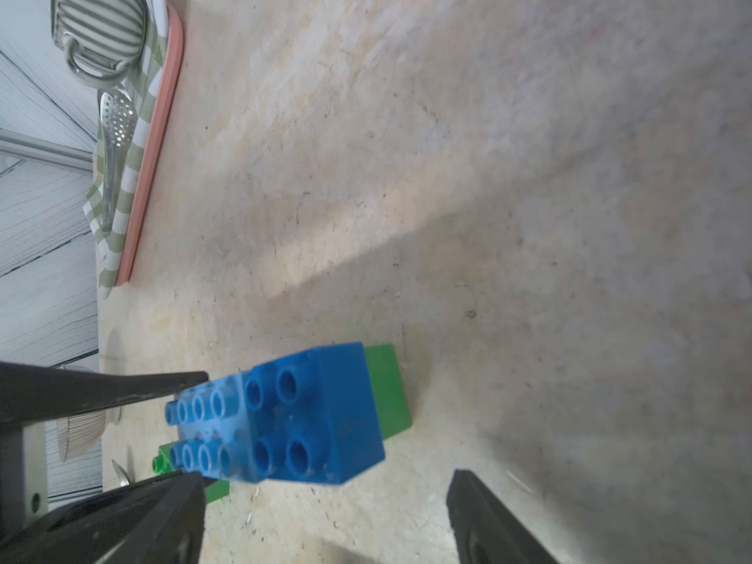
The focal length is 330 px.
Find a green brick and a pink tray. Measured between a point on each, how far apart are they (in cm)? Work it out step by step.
Green brick: at (390, 399), depth ≈ 12.1 cm
Pink tray: at (174, 38), depth ≈ 28.4 cm
Gap in the image plane ≈ 29.1 cm
Depth gap = 28.4 - 12.1 = 16.3 cm
Distance = √(gap in the image plane² + depth gap²) = √(29.1² + 16.3²) = 33.4 cm
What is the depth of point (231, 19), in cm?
23.6
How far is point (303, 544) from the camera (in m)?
0.17
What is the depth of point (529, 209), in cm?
9.9
